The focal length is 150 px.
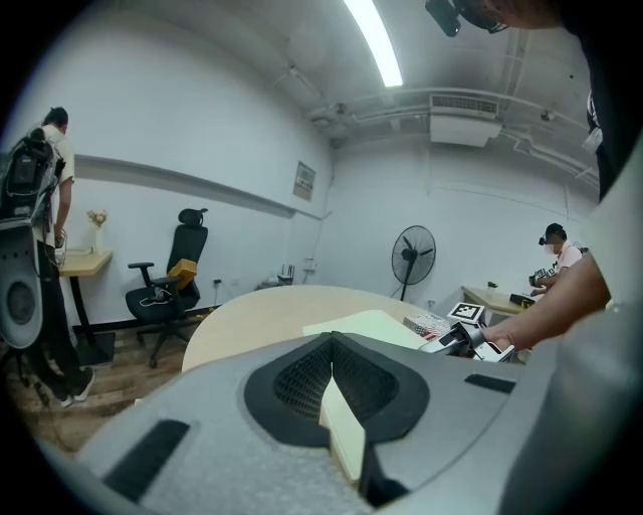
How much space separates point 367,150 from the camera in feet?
7.719

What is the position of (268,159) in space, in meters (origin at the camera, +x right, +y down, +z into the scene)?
(-0.693, -1.225, 1.639)

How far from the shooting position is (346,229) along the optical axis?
2.565 m

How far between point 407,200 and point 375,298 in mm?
1908

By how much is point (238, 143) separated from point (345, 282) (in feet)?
8.068

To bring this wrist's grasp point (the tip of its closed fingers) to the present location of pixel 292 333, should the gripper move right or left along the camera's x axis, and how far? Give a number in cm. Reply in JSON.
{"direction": "left", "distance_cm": 10.4}

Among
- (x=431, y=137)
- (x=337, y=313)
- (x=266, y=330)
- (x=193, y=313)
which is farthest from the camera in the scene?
(x=431, y=137)

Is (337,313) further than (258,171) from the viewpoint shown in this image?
No

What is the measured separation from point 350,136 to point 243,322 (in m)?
3.186

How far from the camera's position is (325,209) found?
2.771 metres

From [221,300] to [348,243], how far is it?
6.735 ft

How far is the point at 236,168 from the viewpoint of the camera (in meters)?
1.358

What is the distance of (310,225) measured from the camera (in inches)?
102.60

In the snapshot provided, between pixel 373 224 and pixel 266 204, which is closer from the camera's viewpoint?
pixel 266 204

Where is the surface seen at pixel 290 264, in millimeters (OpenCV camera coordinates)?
(-550, 106, 2450)

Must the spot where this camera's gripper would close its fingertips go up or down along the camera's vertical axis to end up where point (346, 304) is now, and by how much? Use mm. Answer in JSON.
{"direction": "down", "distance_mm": 175}

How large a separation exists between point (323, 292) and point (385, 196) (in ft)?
6.797

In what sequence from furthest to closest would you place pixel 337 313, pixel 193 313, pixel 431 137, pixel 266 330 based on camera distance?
1. pixel 431 137
2. pixel 193 313
3. pixel 337 313
4. pixel 266 330

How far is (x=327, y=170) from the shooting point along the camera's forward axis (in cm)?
260.0

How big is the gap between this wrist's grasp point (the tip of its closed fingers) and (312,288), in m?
0.784

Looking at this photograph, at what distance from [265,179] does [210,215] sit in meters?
0.782

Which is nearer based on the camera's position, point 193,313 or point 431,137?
point 193,313

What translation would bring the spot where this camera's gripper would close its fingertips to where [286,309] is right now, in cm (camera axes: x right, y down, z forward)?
(-15.8, 15.4, 47.1)

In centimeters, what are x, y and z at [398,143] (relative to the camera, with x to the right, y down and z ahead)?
(125.3, -194.1, 206.9)

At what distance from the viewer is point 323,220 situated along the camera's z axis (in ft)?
9.163

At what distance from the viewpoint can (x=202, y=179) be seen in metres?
1.125

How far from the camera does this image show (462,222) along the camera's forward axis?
1.688 metres
